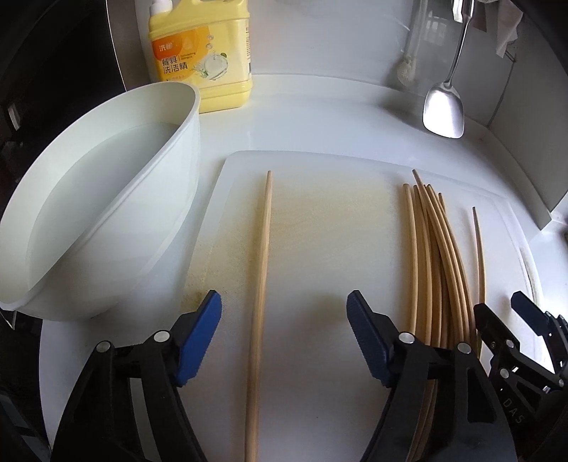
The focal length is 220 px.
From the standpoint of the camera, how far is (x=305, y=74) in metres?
0.292

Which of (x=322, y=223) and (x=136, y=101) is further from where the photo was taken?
(x=136, y=101)

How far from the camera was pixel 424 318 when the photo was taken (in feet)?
0.372

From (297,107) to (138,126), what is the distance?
0.232 m

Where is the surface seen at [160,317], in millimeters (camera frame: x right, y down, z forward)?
(-83, 54, 123)

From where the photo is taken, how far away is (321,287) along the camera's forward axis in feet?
0.423

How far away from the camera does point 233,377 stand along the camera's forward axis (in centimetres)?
10.0

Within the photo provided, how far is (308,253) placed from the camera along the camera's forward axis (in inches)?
5.55

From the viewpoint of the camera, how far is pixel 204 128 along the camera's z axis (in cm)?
25.1

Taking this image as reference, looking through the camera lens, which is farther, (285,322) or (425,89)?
(425,89)

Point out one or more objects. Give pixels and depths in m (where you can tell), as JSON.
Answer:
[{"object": "yellow dish soap bottle", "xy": [202, 53]}, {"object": "brush", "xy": [408, 71], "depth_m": 0.246}, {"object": "large white bowl", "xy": [106, 213], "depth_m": 0.074}, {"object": "steel spatula", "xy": [444, 109], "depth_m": 0.238}, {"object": "white cutting board", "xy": [319, 249], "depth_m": 0.143}]

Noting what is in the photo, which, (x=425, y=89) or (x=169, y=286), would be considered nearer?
(x=169, y=286)

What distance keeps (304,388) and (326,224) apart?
0.108 metres

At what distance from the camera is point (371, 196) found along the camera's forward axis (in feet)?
0.558

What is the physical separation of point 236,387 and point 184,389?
0.032 meters

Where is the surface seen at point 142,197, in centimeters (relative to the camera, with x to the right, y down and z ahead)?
(-7.3, -2.1, 9.4)

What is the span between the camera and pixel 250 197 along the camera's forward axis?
0.549ft

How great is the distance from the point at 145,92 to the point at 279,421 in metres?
0.348
